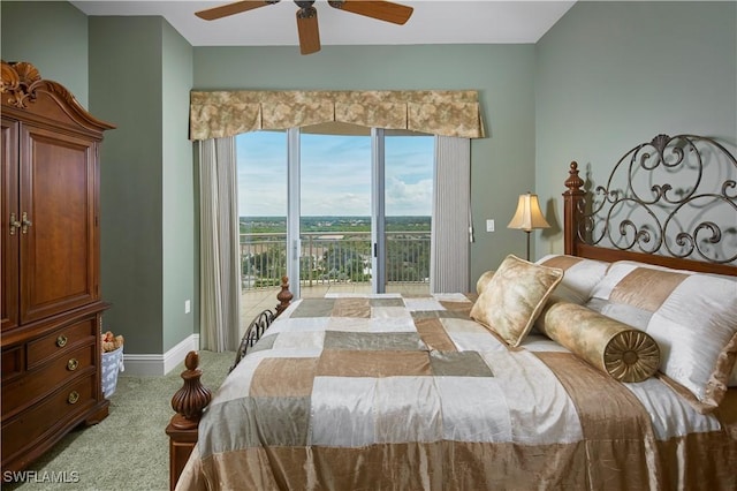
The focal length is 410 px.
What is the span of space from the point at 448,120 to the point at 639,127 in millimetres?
1652

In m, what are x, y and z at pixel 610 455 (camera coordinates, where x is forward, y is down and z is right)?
(1.20, 0.61, 0.70)

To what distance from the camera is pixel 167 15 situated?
3.28 meters

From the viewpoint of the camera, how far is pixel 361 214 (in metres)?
4.02

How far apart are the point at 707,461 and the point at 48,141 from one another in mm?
3052

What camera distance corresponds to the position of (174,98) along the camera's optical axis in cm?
350

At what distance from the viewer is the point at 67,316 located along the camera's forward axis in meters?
2.24

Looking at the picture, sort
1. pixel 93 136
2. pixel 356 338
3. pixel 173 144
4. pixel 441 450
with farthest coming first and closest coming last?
1. pixel 173 144
2. pixel 93 136
3. pixel 356 338
4. pixel 441 450

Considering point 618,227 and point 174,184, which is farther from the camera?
point 174,184

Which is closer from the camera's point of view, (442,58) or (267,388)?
(267,388)

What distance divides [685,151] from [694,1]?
732 millimetres

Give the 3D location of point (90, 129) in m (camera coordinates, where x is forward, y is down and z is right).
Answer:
(2.43, -0.68, -1.64)

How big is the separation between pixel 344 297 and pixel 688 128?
2.09 m

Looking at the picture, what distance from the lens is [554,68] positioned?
137 inches

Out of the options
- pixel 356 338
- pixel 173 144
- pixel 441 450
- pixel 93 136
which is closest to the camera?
pixel 441 450

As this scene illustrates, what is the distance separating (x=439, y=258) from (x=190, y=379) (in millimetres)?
2902

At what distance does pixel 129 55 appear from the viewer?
3.27 meters

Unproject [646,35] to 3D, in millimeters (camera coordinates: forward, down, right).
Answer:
(2387, -1213, 1606)

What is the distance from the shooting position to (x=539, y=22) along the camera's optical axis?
11.2 ft

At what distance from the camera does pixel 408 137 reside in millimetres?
3896

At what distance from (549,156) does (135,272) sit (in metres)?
3.61

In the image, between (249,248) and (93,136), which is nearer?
(93,136)

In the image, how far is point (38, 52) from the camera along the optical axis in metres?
2.78
